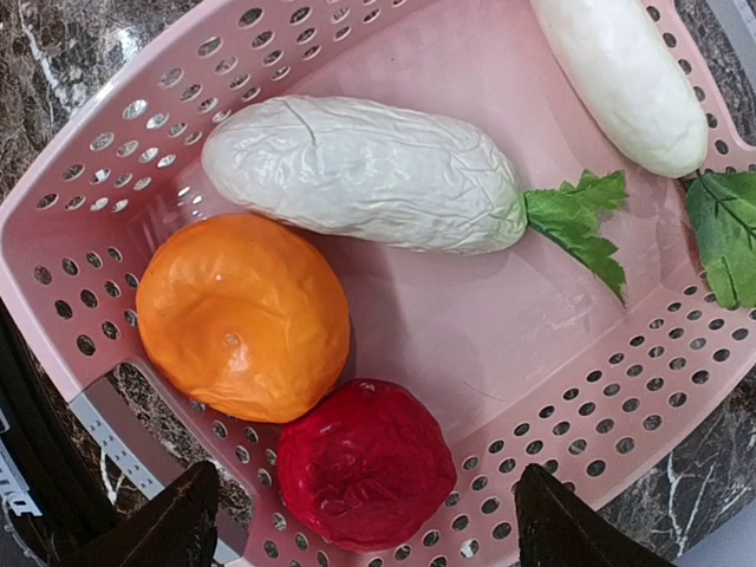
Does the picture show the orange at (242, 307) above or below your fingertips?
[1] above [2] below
1
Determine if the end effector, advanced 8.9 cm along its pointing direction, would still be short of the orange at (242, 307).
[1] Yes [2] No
2
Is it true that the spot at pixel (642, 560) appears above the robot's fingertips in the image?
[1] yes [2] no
2
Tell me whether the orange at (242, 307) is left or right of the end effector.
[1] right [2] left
2
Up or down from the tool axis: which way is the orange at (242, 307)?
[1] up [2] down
1
